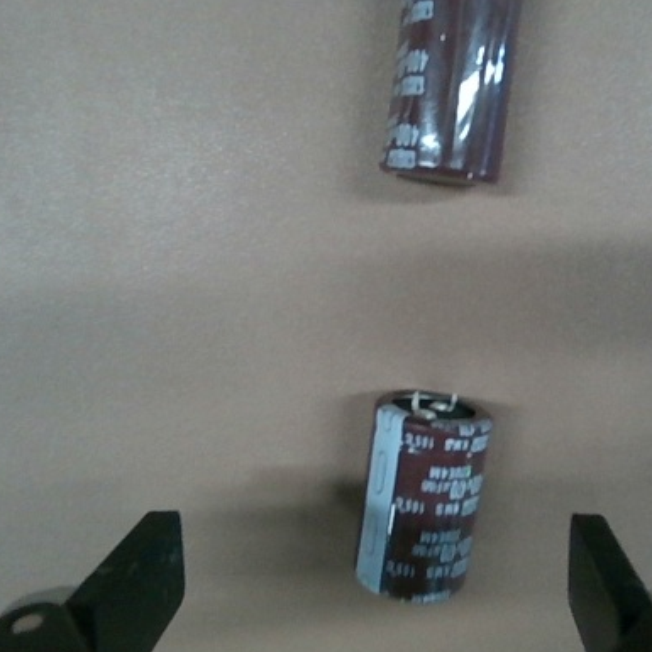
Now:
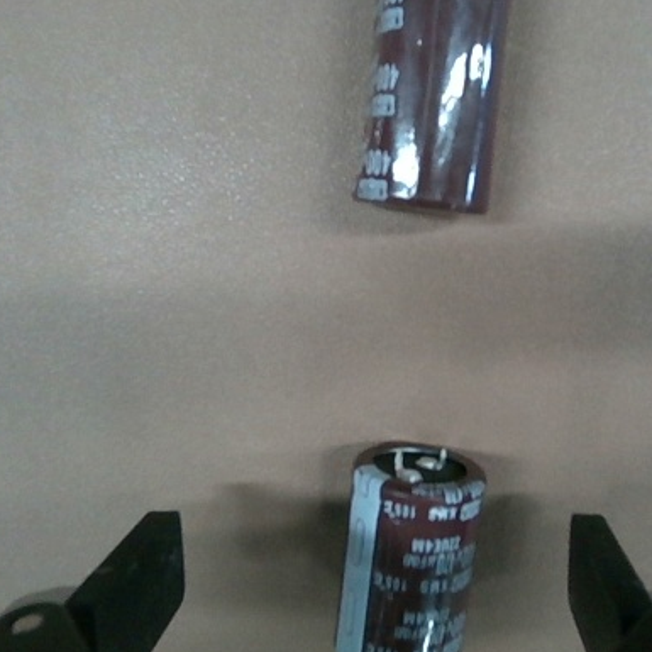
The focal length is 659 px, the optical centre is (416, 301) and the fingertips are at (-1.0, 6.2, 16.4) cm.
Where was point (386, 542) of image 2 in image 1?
[407, 470]
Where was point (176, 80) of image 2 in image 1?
[217, 59]
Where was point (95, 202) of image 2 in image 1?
[139, 168]
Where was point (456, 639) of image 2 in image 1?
[464, 559]
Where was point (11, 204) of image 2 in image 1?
[60, 168]
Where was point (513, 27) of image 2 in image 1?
[523, 22]
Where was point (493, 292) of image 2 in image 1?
[499, 256]
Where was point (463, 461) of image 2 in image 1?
[471, 406]
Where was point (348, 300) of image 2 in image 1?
[368, 261]
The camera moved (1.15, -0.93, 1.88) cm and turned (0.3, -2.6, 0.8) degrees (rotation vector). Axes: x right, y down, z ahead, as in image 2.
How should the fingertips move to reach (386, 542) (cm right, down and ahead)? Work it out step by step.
Same point in image 1: (407, 470)
Lens distortion: small
Corrected for the turn = (407, 470) rotated by (-0.3, 2.6, -0.8) degrees = (439, 474)
Parallax in y = 474 - 542 = -68 px
Pixels from centre = 474 - 301 = 173 px
Depth = (focal length * move down - pixels from centre * move ahead) / parallax = (659 * (-0.93) - 173 * 1.88) / (-68) = (-612.87 - 325.24) / (-68) = -938.11 / (-68) = 13.8 cm
Right of the camera = (x - centre x) * depth / focal length = (386 - 416) * 13.8 / 659 = -0.6 cm
Down from the camera = (y - centre y) * depth / focal length = (542 - 301) * 13.8 / 659 = 5.0 cm
From the fingertips = (right, down, depth) - fingertips = (-0.6, 5.0, 13.8) - (-1.0, 6.2, 16.4) = (0.4, -1.2, -2.6) cm
Between the fingers? maybe
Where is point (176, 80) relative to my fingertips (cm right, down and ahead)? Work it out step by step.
Same point in image 1: (217, 59)
Lens distortion: small
Corrected for the turn = (217, 59) rotated by (-0.3, 2.6, -0.8) degrees = (246, 68)
Parallax in x = 246 - 176 = 70 px
Pixels from centre = 246 - 416 = -170 px
Depth = (focal length * move right - pixels from centre * move ahead) / parallax = (659 * 1.15 - (-170) * 1.88) / 70 = (757.85 - (-319.6)) / 70 = 1077.45 / 70 = 15.4 cm
Right of the camera = (x - centre x) * depth / focal length = (176 - 416) * 15.4 / 659 = -5.6 cm
Down from the camera = (y - centre y) * depth / focal length = (80 - 301) * 15.4 / 659 = -5.2 cm
From the fingertips = (right, down, depth) - fingertips = (-5.6, -5.2, 15.4) - (-1.0, 6.2, 16.4) = (-4.6, -11.4, -1.0) cm
Between the fingers? no
